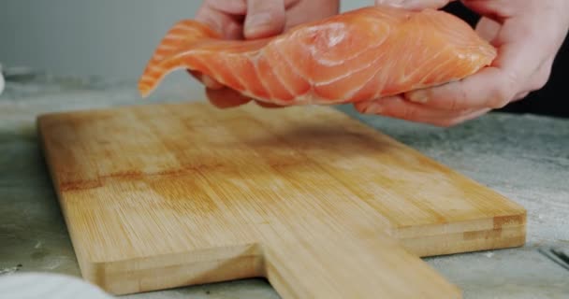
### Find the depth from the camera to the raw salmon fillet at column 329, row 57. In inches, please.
28.3 inches

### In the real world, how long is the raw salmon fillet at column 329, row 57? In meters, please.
0.200 meters

